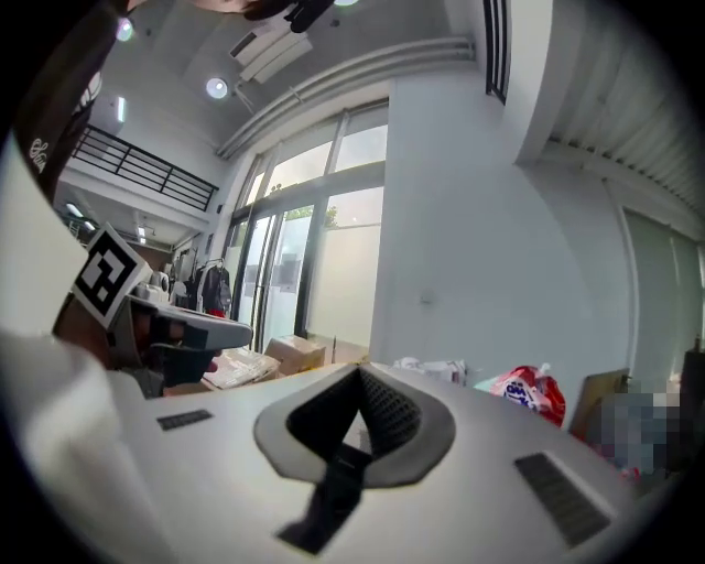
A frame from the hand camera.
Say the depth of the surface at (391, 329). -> 113.1 centimetres
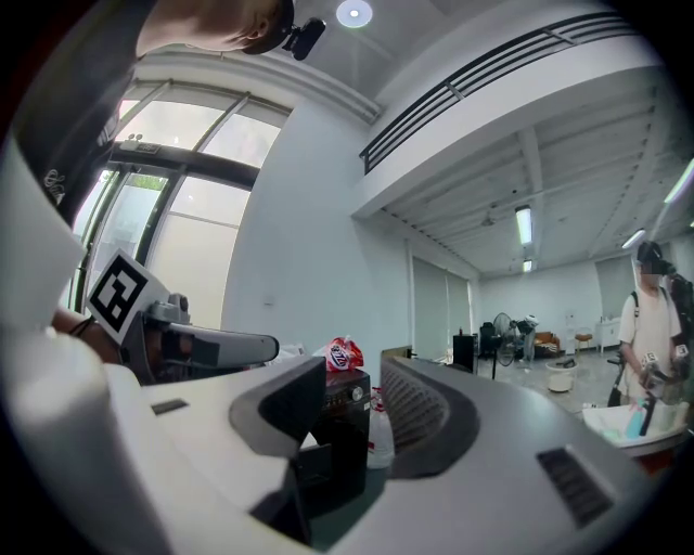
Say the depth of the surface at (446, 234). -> 281.4 centimetres
